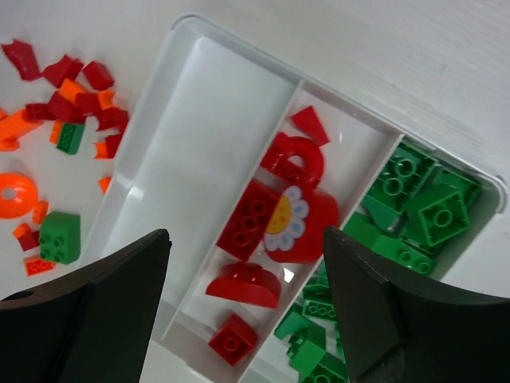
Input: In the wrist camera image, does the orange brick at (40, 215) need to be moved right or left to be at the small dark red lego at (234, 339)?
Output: right
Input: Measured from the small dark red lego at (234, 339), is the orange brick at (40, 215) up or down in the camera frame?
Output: up
